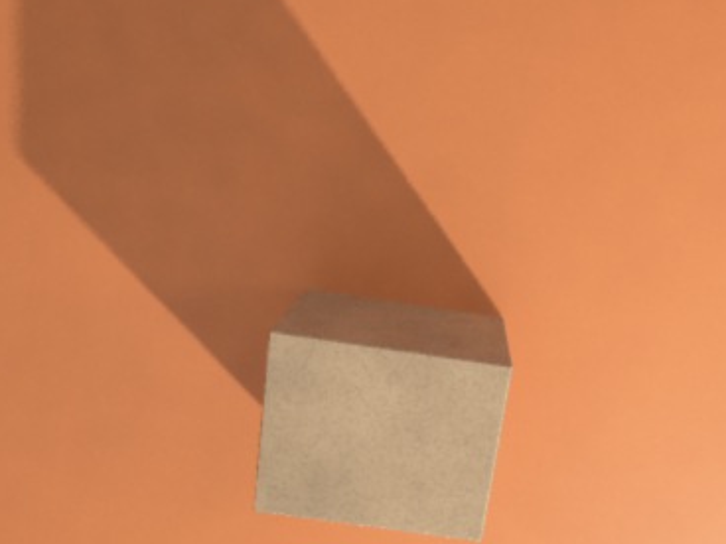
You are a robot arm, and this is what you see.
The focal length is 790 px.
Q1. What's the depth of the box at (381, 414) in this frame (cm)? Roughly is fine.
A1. The depth is 38cm.

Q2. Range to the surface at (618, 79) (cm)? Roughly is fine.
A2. That's 42cm.

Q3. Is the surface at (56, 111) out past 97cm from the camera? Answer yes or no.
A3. No.

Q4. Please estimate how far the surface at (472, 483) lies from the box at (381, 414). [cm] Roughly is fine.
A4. About 6cm.

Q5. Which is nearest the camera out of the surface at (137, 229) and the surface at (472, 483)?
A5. The surface at (472, 483) is closest.

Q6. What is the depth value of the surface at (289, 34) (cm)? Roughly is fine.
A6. 44cm or so.

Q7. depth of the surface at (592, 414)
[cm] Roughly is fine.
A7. It's about 46cm away.

